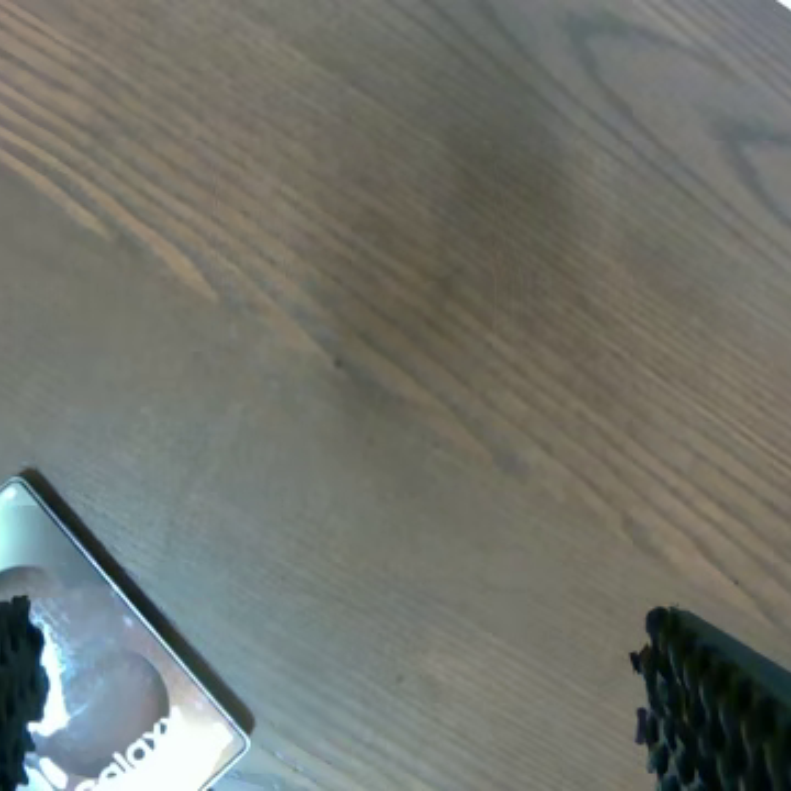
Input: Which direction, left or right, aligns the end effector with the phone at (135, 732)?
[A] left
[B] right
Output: [A]
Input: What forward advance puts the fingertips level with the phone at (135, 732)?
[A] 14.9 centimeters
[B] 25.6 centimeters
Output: [A]
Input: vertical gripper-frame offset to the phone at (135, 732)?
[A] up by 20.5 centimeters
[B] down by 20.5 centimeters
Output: [B]
